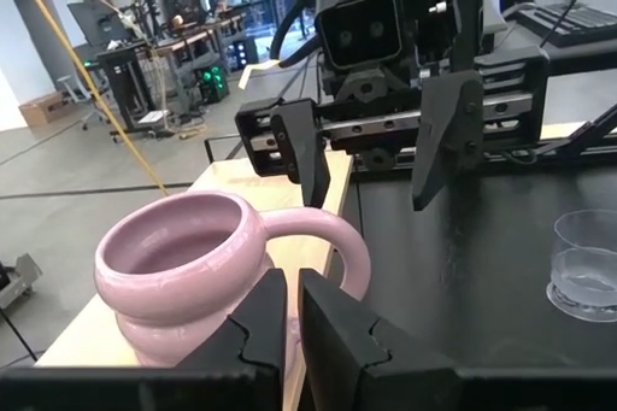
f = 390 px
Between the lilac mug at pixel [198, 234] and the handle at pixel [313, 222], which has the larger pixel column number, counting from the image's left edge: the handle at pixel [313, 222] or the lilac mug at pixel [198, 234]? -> The handle
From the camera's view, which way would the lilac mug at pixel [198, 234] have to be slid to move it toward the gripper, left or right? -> Right
